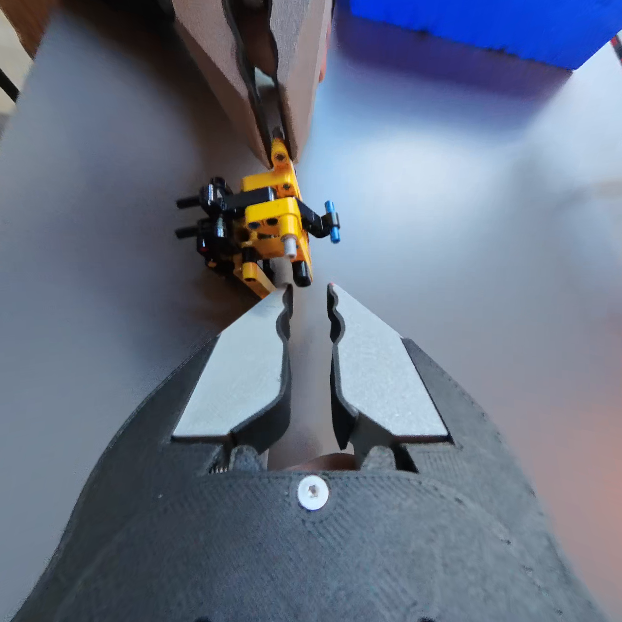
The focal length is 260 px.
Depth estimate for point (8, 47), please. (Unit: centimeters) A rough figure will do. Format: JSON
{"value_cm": 108}
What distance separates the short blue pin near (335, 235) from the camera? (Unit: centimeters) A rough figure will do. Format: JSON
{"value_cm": 13}
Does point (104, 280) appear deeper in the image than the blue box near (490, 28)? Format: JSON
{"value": false}
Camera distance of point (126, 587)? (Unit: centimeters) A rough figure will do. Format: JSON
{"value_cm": 4}
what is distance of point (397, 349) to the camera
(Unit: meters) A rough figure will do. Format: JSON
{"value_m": 0.09}
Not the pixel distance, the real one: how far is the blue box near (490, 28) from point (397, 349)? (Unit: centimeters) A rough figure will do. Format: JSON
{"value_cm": 37}
